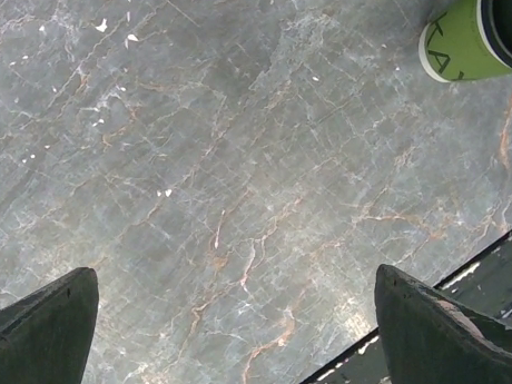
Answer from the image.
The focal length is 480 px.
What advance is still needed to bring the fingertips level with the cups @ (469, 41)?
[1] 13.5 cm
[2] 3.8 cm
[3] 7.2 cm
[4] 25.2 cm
[4]
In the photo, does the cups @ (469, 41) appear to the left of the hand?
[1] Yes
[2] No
[2]
